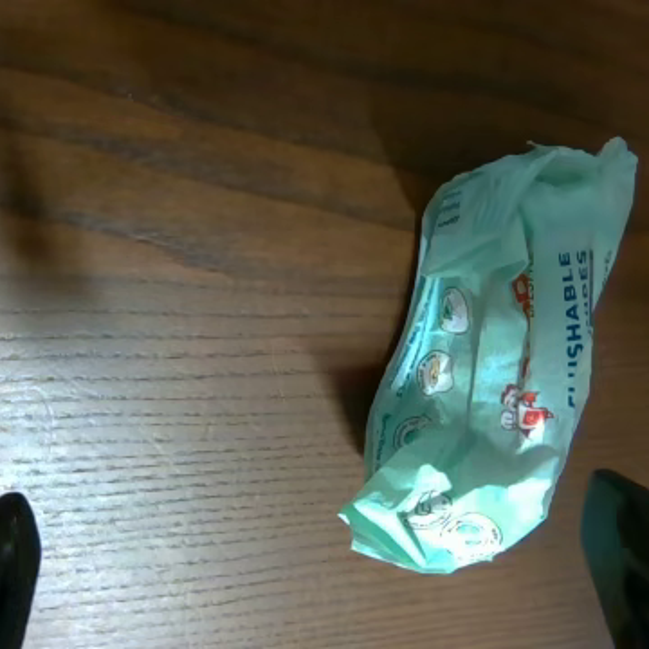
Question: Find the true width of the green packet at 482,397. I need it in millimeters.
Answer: 46 mm

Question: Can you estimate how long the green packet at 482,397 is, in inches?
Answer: 4.1 in

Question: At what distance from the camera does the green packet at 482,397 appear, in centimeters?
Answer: 14.4 cm

